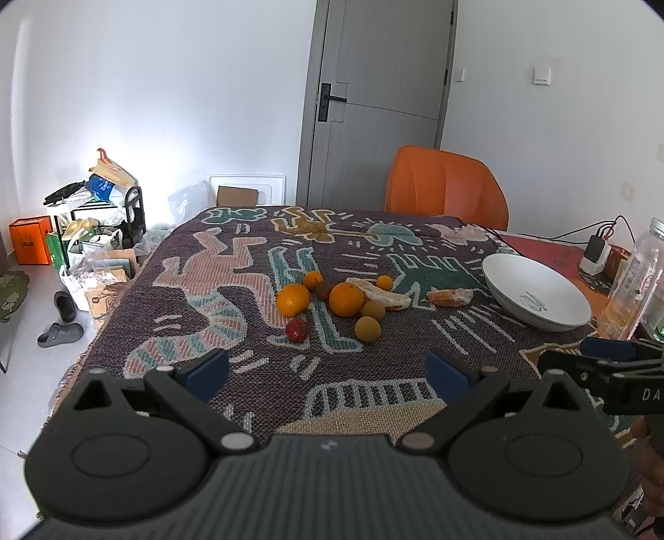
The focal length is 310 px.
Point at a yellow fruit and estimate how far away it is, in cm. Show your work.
Position in the image: (294, 298)
Opposite edges: (280, 312), (305, 287)
Apparent size = √((305 − 280)² + (312 − 287)²) = 35 px
True size ≈ 3.9 cm
Distance = focal length × true size / apparent size = 310 × 3.9 / 35 = 34.5 cm
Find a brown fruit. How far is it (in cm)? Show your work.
Position in the image: (367, 329)
Opposite edges: (368, 316), (368, 342)
Apparent size = 342 − 316 = 26 px
True size ≈ 2.7 cm
Distance = focal length × true size / apparent size = 310 × 2.7 / 26 = 32.2 cm
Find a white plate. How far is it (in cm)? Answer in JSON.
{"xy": [526, 287], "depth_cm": 46.0}
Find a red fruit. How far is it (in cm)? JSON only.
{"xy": [296, 329], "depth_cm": 30.7}
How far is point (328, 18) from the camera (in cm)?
131.3
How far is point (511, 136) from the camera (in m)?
1.160
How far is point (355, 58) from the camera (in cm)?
146.8
